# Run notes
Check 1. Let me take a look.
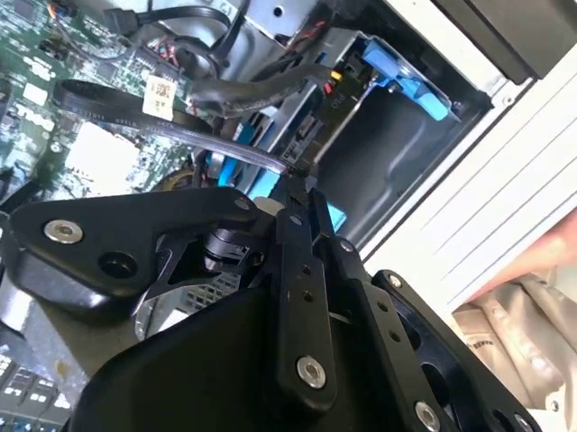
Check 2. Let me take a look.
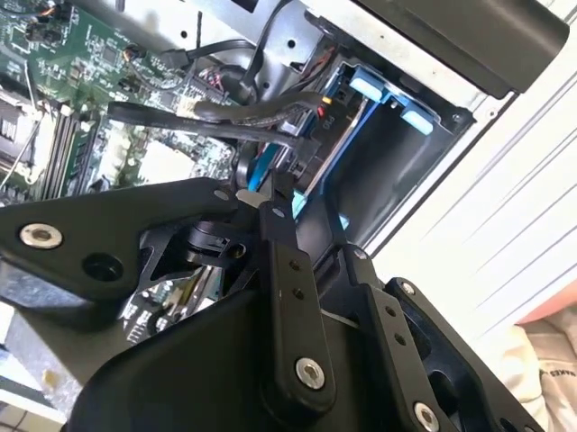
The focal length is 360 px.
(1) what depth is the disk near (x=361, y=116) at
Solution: ~19.6 cm
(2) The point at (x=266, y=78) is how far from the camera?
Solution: ~31.5 cm
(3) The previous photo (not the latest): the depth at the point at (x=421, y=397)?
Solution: ~6.8 cm
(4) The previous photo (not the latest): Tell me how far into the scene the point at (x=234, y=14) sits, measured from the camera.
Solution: ~25.4 cm
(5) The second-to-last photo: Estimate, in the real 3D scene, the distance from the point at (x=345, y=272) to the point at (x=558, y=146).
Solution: ~37.2 cm
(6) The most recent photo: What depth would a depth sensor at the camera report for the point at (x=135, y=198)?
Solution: ~8.8 cm
